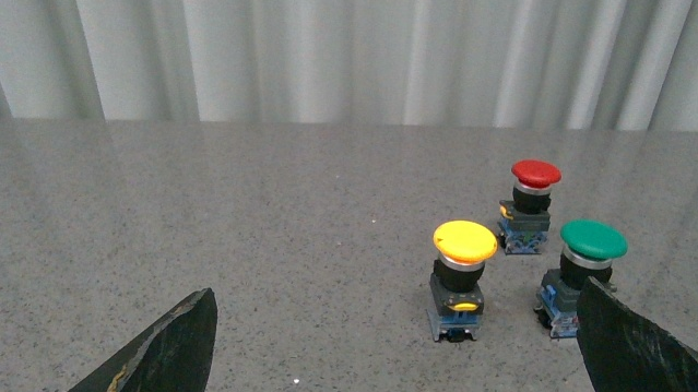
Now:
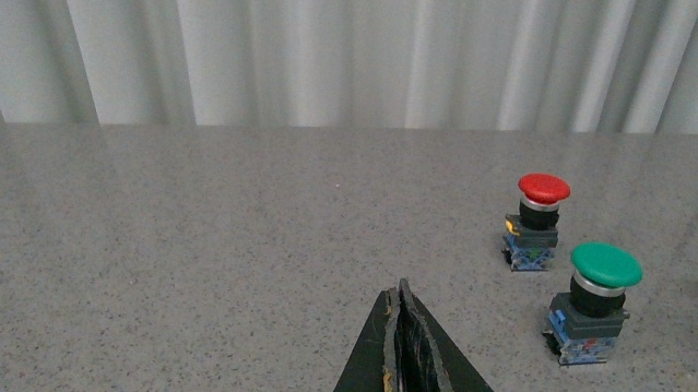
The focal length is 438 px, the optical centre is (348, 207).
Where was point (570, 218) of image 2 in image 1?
[563, 207]
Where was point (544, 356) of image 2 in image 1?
[536, 330]
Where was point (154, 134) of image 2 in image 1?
[159, 129]
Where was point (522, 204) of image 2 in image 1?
[515, 189]
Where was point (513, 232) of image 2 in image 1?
[507, 215]
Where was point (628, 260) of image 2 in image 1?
[614, 235]
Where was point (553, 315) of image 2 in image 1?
[544, 290]
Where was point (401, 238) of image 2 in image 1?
[399, 224]
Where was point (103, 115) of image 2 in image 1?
[109, 111]
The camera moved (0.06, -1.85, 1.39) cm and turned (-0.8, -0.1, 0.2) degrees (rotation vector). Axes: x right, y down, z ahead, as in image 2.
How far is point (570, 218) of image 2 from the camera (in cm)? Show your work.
In image 1: (563, 207)
Lens distortion: small
Corrected for the turn = (563, 207) rotated by (0.8, 0.1, -0.2) degrees = (564, 200)
Disparity in y = 200 - 218 = -18 px
Pixels from centre = 200 - 207 = -7 px
Depth = (focal length * move down - pixels from centre * move ahead) / disparity = (438 * (-1.85) - (-7) * 1.39) / (-18) = (-810.3 - (-9.73)) / (-18) = -800.57 / (-18) = 44.5 cm
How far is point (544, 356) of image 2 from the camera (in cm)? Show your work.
In image 1: (536, 330)
Lens distortion: small
Corrected for the turn = (536, 330) rotated by (0.8, 0.1, -0.2) degrees = (537, 323)
Disparity in y = 323 - 356 = -33 px
Pixels from centre = 323 - 207 = 116 px
Depth = (focal length * move down - pixels from centre * move ahead) / disparity = (438 * (-1.85) - 116 * 1.39) / (-33) = (-810.3 - 161.24) / (-33) = -971.54 / (-33) = 29.4 cm
